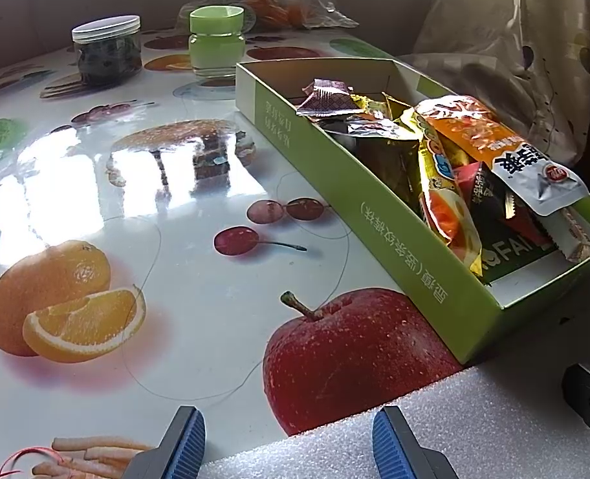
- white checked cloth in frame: no
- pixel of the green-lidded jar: x=216, y=40
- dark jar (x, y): x=107, y=50
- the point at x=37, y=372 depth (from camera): 12.4 cm
